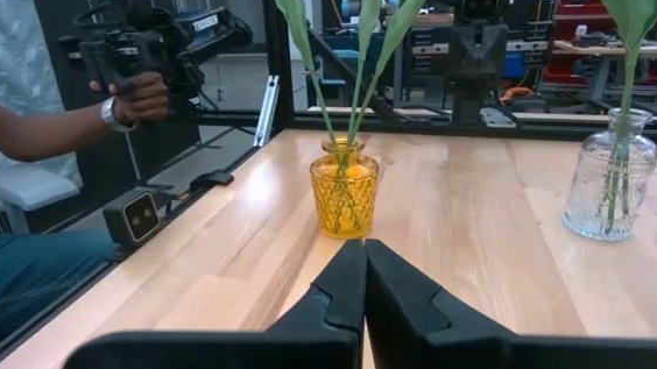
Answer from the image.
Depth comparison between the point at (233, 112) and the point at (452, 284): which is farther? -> point at (233, 112)
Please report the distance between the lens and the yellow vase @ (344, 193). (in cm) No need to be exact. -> 38
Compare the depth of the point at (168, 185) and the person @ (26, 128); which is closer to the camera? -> person @ (26, 128)
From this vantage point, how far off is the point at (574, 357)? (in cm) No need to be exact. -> 3
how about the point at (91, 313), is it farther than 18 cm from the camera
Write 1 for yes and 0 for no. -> 1
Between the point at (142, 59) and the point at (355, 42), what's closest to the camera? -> point at (142, 59)
